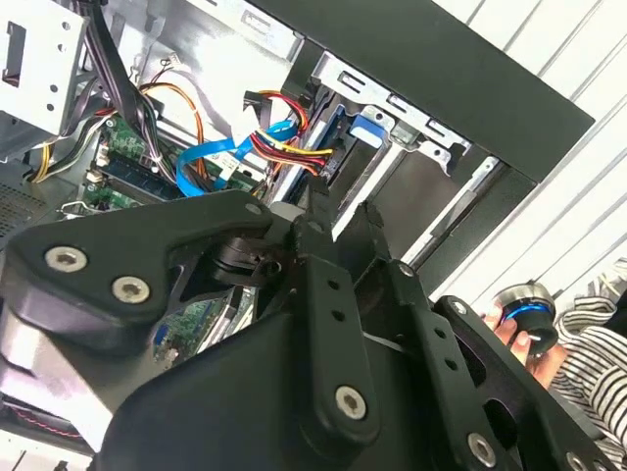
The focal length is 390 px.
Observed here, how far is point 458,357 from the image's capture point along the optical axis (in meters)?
0.09

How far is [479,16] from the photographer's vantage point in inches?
12.10

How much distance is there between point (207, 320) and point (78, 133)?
21.7 cm

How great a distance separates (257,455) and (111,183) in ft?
1.19

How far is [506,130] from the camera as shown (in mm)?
175

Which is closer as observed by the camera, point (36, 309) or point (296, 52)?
point (36, 309)

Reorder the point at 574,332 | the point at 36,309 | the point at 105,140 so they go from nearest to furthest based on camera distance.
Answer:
the point at 36,309
the point at 105,140
the point at 574,332

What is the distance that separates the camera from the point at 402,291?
0.362ft

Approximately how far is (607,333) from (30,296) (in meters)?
0.87

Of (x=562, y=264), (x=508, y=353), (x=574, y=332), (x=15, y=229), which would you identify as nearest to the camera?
(x=508, y=353)

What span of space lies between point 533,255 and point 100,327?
0.46m

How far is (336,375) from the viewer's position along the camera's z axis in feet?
0.21

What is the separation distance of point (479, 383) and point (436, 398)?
0.04 meters

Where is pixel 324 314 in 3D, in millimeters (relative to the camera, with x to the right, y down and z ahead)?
(3, 16, 79)

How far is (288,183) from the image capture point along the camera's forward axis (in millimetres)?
222

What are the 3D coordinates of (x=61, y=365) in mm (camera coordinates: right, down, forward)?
(-41, 22, 63)

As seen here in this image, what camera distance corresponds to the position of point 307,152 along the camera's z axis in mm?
205

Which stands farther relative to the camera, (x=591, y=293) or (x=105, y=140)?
(x=591, y=293)

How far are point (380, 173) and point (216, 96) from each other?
19.8 centimetres

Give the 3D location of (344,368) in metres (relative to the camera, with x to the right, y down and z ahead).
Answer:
(0.006, 0.023, 0.068)

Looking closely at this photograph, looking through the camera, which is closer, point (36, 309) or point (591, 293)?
point (36, 309)

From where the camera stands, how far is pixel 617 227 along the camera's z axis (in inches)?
15.81

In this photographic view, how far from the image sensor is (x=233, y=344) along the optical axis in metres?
0.07
